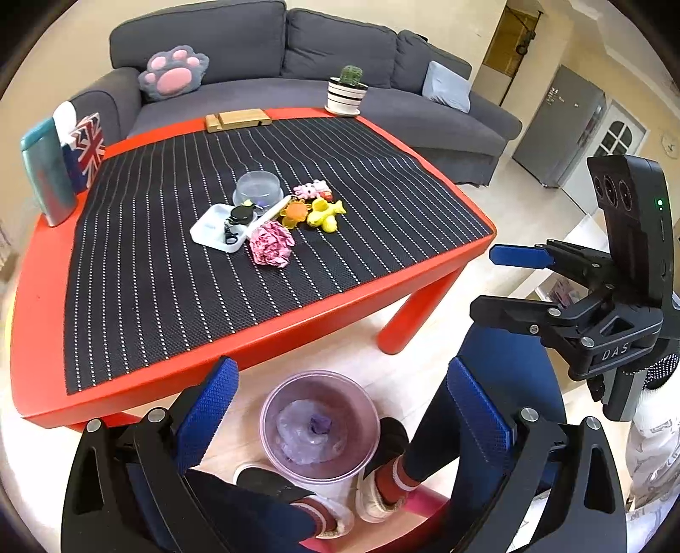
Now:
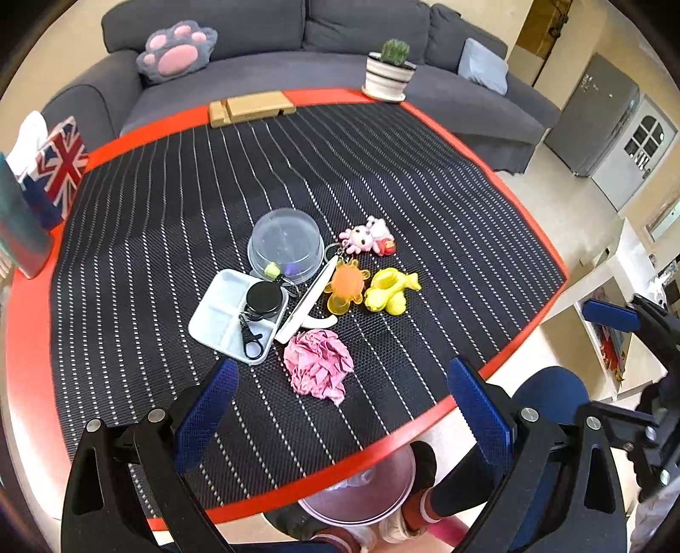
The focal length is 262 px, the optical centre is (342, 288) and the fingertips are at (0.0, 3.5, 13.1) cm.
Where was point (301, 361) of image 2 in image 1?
[259, 233]
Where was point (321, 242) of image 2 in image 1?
[281, 191]
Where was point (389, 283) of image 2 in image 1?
[323, 207]
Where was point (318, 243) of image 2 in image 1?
[278, 190]
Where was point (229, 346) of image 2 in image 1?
[215, 242]
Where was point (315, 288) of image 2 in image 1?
[273, 208]
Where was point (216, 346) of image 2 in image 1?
[206, 244]
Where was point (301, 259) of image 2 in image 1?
[266, 195]
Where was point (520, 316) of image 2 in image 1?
[439, 246]
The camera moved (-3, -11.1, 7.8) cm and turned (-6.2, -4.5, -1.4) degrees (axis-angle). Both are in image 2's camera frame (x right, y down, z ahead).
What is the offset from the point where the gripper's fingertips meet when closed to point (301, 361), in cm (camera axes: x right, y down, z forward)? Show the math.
In image 1: (259, 233)
Lens distortion: small
Without the rotation = (259, 233) rotated by (6.2, 4.5, 1.4) degrees = (281, 202)
Disparity in y = 202 − 361 = -159 px
Pixels from centre = 202 − 288 = -86 px
Depth = (focal length × move down − pixels from centre × move ahead) / disparity = (262 × (-11.1) − (-86) × 7.8) / (-159) = (-2908.2 − (-670.8)) / (-159) = -2237.4 / (-159) = 14.1 cm
Right of the camera ≈ -2.3 cm
Down from the camera ≈ 4.1 cm
From the fingertips = (right, down, depth) − fingertips = (-2.3, 4.1, 14.1) − (0.0, 3.5, 13.1) = (-2.3, 0.6, 1.0) cm
Would closing now pinch that exact spot? maybe
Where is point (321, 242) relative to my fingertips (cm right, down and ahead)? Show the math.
In image 1: (281, 191)
Lens distortion: too large to triangulate
Depth ≈ 20.6 cm
Right of the camera = (x − centre x) × depth / focal length = (321 − 342) × 20.6 / 262 = -1.7 cm
Down from the camera = (y − centre y) × depth / focal length = (242 − 288) × 20.6 / 262 = -3.6 cm
From the fingertips = (right, down, depth) − fingertips = (-1.7, -3.6, 20.6) − (0.0, 3.5, 13.1) = (-1.7, -7.1, 7.5) cm
Would closing now pinch that exact spot? no
